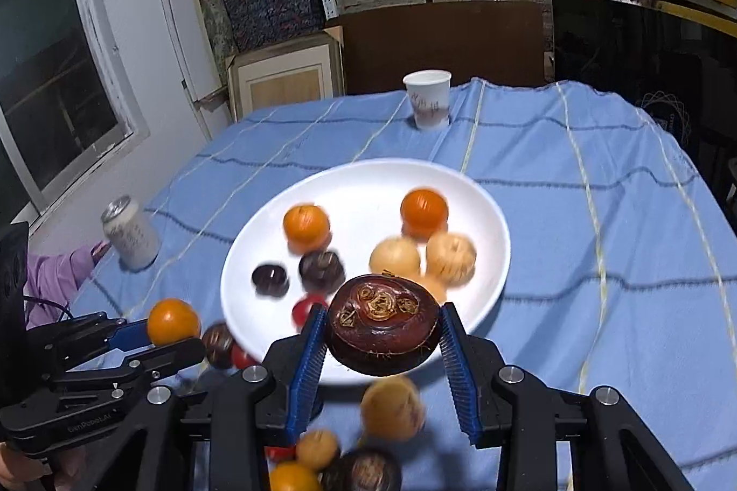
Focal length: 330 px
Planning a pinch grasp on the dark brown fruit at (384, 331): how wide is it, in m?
0.039 m
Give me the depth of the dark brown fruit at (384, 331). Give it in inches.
4.2 in
